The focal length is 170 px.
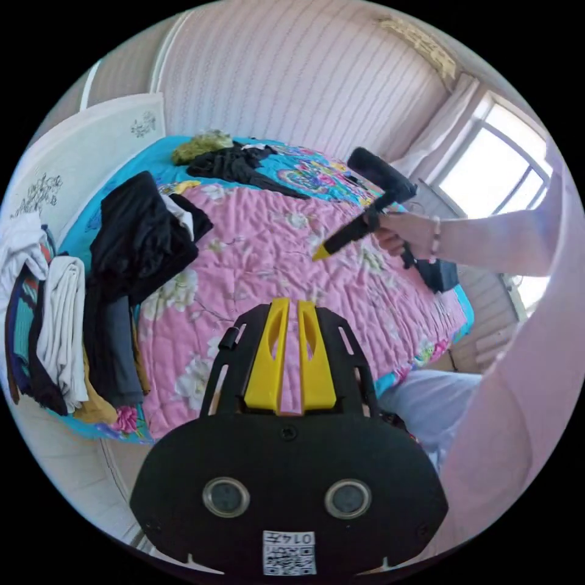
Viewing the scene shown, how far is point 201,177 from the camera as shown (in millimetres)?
873

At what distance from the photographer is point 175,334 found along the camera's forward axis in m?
0.431

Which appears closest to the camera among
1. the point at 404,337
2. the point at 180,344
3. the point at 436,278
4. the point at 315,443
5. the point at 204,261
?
the point at 315,443

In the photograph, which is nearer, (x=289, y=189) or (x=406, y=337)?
(x=406, y=337)

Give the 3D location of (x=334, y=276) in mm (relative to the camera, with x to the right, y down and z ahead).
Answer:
(179, -98, 768)

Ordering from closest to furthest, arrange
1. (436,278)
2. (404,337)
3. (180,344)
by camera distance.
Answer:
(180,344), (404,337), (436,278)

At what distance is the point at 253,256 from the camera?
66.8 centimetres

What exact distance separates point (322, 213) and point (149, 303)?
40.04 inches

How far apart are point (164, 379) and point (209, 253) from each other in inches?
18.91

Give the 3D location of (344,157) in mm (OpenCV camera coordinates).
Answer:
(806, -2289, 2162)

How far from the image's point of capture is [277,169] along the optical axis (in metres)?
1.228

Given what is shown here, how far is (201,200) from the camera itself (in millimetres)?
742

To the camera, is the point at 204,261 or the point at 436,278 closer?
the point at 204,261

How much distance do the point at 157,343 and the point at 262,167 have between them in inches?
58.08

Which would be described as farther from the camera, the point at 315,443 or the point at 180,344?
the point at 180,344

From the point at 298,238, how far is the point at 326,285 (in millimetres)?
282

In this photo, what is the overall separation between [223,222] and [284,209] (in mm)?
366

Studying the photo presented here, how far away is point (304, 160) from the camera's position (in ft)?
5.105

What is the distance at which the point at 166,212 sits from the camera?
415mm

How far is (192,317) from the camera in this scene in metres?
0.473

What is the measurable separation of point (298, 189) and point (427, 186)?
8.692 feet

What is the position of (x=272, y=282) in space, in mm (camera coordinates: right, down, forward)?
(-83, -59, 630)

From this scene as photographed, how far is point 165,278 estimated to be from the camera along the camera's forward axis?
1.592ft
